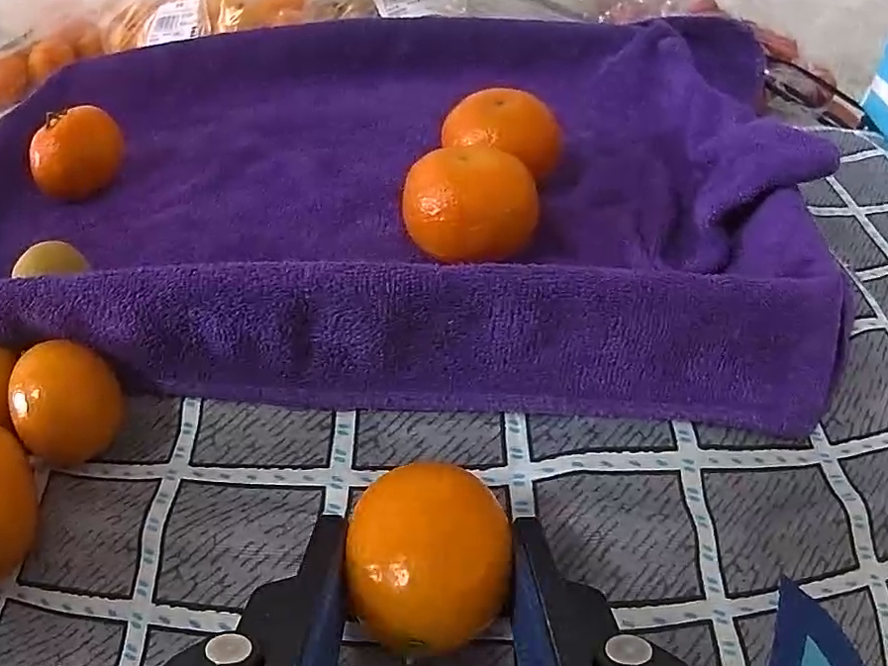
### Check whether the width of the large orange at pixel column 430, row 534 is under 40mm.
yes

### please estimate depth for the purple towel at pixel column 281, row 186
Close to 214mm.

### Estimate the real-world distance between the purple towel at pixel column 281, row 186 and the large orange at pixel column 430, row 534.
Close to 160mm.

